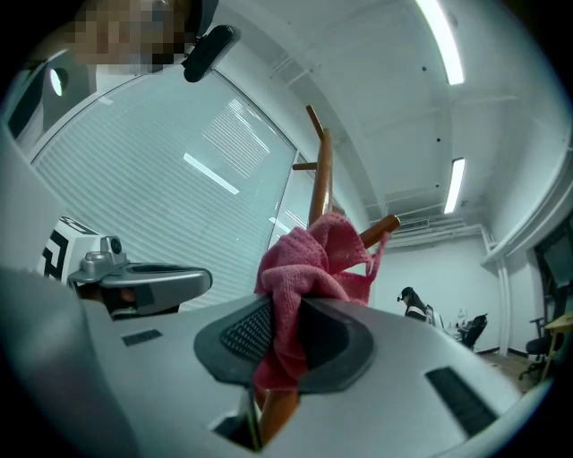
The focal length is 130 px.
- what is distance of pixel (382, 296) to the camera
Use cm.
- 235.3 centimetres
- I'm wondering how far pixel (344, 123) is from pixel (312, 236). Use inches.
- 78.9 inches
